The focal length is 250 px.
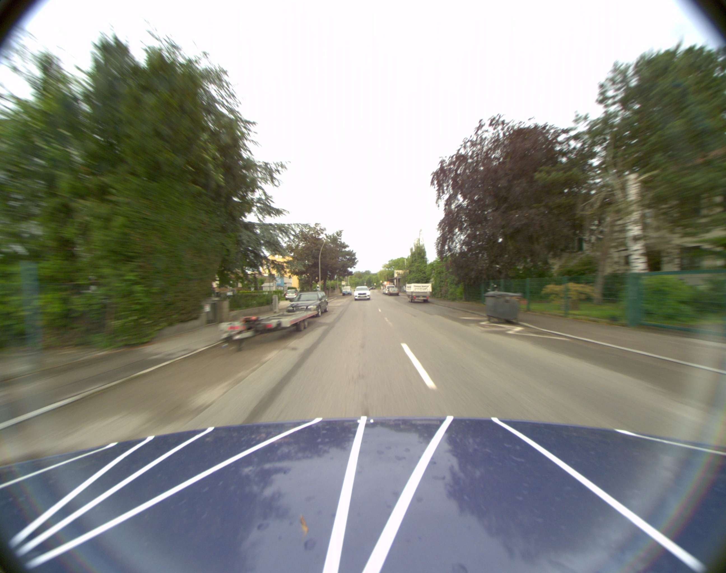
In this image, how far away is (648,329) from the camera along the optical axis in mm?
7540

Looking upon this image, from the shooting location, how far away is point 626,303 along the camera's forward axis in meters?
8.56

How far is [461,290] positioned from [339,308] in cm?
1036

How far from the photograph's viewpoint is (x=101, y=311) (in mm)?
7447

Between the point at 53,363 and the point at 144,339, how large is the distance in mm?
1767

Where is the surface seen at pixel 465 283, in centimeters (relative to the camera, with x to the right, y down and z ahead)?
(820, -50, 2078)

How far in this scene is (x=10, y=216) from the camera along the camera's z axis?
7.05 metres

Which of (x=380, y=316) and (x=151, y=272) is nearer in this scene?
(x=151, y=272)

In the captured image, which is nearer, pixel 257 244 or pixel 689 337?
pixel 689 337

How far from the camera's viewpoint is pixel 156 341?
797 centimetres

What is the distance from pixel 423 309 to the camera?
18300 millimetres

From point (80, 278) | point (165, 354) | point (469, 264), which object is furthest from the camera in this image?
point (469, 264)

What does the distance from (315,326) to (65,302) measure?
781 cm

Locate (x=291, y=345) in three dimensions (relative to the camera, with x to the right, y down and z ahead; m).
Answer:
(-2.21, 1.69, 7.68)

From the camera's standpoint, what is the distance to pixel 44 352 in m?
7.34

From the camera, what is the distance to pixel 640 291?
7.75 meters

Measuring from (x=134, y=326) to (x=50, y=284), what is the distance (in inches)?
121

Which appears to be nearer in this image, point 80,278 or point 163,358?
point 163,358

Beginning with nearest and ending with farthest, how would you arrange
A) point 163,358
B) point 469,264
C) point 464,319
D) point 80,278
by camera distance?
1. point 163,358
2. point 80,278
3. point 464,319
4. point 469,264

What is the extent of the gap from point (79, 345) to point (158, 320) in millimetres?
2015

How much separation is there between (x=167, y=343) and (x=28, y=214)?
15.8 feet

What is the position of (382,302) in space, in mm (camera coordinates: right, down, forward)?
(1716, 1330, 24843)

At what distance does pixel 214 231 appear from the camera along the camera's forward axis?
9.78 meters
